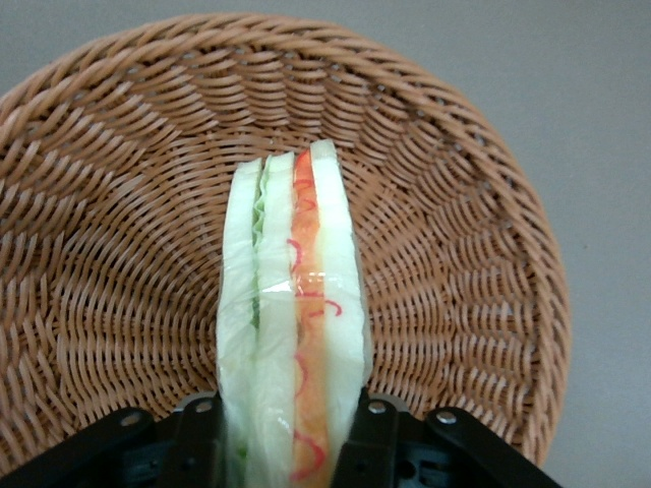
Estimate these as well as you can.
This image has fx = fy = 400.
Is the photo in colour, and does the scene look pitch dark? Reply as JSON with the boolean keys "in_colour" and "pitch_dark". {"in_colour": true, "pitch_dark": false}
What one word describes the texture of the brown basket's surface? Woven
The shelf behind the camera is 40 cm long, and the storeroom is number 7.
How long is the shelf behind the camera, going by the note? The shelf behind the camera is 40 cm long.
How much farther from the viewer is the sandwich at pixel <293, 324> than point <451, 448>? Write numbers in words. Two centimetres.
Which is the closer of the two, point <389, 133> or point <420, 407>? Point <389, 133>.
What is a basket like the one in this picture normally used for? Holding or carrying things
What is the direct line distance between the sandwich at pixel <293, 324> and point <216, 116>? Write numbers in words. Twelve centimetres.
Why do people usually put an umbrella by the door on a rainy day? They leave it there so it can drip dry and be easy to grab on the way out.
